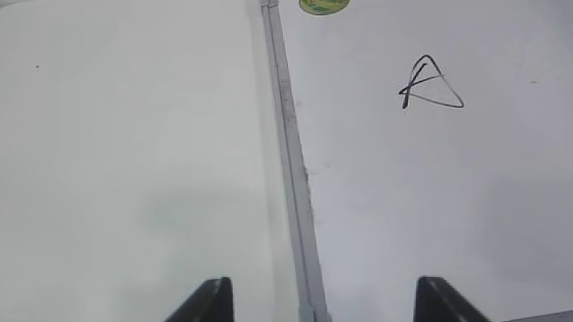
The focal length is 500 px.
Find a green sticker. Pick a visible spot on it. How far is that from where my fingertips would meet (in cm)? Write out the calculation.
Where the fingertips would meet: pixel (323, 313), depth: about 12.0 cm
Green sticker: pixel (324, 0), depth: about 45.8 cm
Forward = object depth - fingertip depth = 45.8 - 12.0 = 33.8 cm
Right of the fingertips: about 0.7 cm
Down from the fingertips: about -19.5 cm
Straight-line distance = sqrt(forward^2 + right^2 + down^2) = sqrt(33.8^2 + 0.7^2 + (-19.5)^2) = 39.0 cm
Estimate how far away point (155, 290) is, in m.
0.306
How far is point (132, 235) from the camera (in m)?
0.332
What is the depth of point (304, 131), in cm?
36.8
